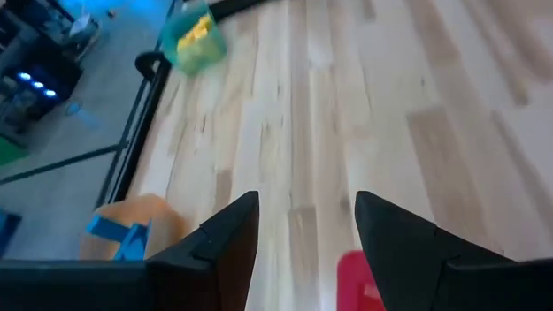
1. Need to know the nearer one: the green plastic bin @ <191, 53> or the red plastic bin @ <357, 280>. Reply in plain English.
The red plastic bin is closest.
2. So how much further back is the spot at pixel <303, 11> than the spot at pixel <235, 280>, then, in m? Reply in plain English.
My estimate is 0.536 meters.
3. What's the range from the camera to the spot at pixel <196, 127>, in m? Reply in plain English.
Close to 0.548 meters.
4. Find the distance between the spot at pixel <26, 132> and the camera. [m] Reply in plain English.
3.058 meters.
